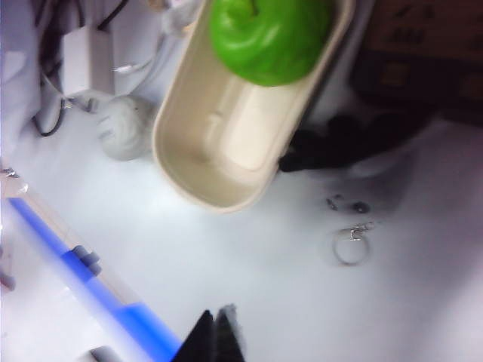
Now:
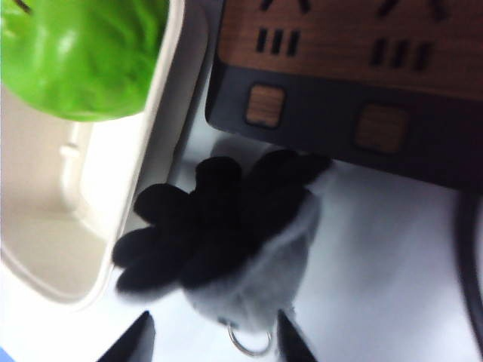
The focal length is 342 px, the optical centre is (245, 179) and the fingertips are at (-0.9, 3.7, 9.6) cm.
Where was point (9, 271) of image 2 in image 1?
[179, 187]
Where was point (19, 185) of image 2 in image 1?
[178, 135]
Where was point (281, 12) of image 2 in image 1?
[412, 18]
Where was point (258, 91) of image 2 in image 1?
[390, 66]
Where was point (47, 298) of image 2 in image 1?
[208, 204]
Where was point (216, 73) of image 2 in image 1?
[361, 56]
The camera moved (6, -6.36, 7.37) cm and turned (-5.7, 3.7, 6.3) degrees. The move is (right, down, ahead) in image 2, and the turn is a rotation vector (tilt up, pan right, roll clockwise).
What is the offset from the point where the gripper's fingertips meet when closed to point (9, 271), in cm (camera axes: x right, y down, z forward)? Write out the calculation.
Match in image 1: (179, 187)
Lens distortion: small
Without the rotation = (179, 187) rotated by (5.7, -3.7, -6.3) degrees = (155, 161)
Parallax in x = 155 - 9 = 146 px
Pixels from centre = 155 - 245 = -90 px
Depth = (focal length * move right - pixels from centre * move ahead) / parallax = (342 * 6 - (-90) * 7.37) / 146 = (2052 - (-663.3)) / 146 = 2715.3 / 146 = 18.6 cm
Right of the camera = (x - centre x) * depth / focal length = (9 - 245) * 18.6 / 342 = -12.8 cm
Down from the camera = (y - centre y) * depth / focal length = (271 - 179) * 18.6 / 342 = 5.0 cm
Offset = (right, down, depth) - fingertips = (-12.8, 5.0, 18.6) - (-0.9, 3.7, 9.6) = (-11.9, 1.3, 9.0) cm
Would closing now pinch that exact spot? no
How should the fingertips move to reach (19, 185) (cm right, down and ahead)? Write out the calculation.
Match in image 1: (178, 135)
Lens distortion: small
Without the rotation = (178, 135) rotated by (5.7, -3.7, -6.3) degrees = (147, 108)
Parallax in x = 147 - 19 = 128 px
Pixels from centre = 147 - 245 = -98 px
Depth = (focal length * move right - pixels from centre * move ahead) / parallax = (342 * 6 - (-98) * 7.37) / 128 = (2052 - (-722.26)) / 128 = 2774.26 / 128 = 21.7 cm
Right of the camera ≈ -14.2 cm
Down from the camera ≈ 0.3 cm
Offset = (right, down, depth) - fingertips = (-14.2, 0.3, 21.7) - (-0.9, 3.7, 9.6) = (-13.3, -3.4, 12.1) cm
Would closing now pinch that exact spot? no
